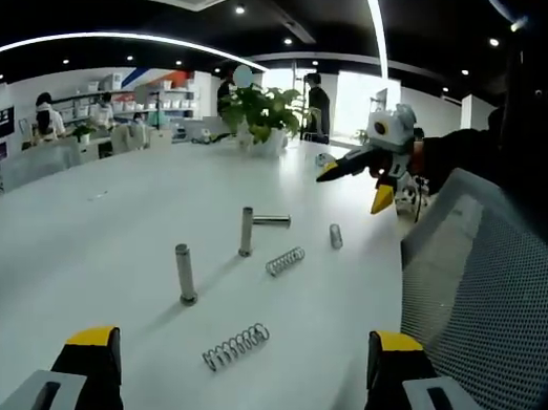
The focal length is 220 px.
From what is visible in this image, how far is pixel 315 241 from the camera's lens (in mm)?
309

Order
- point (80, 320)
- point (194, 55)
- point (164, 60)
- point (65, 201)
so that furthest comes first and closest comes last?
point (194, 55)
point (164, 60)
point (65, 201)
point (80, 320)

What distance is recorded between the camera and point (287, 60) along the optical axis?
5.249 metres

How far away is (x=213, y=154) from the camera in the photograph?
90.0 centimetres

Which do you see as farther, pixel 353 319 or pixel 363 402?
pixel 353 319

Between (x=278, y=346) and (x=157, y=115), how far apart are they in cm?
428.6

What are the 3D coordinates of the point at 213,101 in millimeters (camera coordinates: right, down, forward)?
(-1687, -3107, 5890)

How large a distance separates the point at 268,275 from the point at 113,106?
16.747 feet

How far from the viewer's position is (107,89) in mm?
3275

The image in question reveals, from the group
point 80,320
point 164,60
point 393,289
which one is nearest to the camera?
point 80,320

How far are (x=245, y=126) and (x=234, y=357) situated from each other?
2.812ft

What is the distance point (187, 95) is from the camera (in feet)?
16.062

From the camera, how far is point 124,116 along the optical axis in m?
3.629

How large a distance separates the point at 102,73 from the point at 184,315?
5444 millimetres

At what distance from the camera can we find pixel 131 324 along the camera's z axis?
138mm

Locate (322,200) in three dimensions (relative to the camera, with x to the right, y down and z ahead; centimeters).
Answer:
(10.7, -1.0, 48.1)

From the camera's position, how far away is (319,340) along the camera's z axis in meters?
0.156

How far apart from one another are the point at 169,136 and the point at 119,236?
3183 millimetres

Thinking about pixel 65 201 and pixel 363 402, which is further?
pixel 65 201

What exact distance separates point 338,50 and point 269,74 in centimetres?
216.0

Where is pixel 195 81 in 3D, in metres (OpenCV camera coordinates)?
(-2.023, -3.472, 5.170)

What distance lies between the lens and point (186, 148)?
1.063 m
